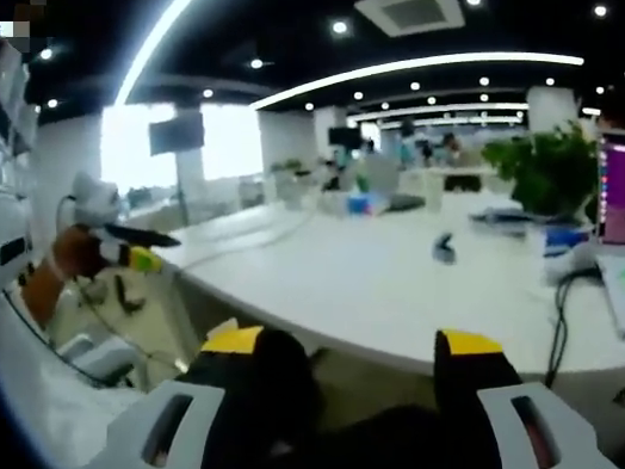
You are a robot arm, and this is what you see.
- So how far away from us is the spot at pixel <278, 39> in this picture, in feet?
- Roughly 9.4 feet
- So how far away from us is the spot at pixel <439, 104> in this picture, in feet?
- Roughly 15.4 feet
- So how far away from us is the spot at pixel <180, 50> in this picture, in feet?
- Roughly 8.4 feet
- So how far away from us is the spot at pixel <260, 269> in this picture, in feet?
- Roughly 1.7 feet
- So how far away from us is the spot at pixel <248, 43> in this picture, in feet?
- Roughly 9.3 feet
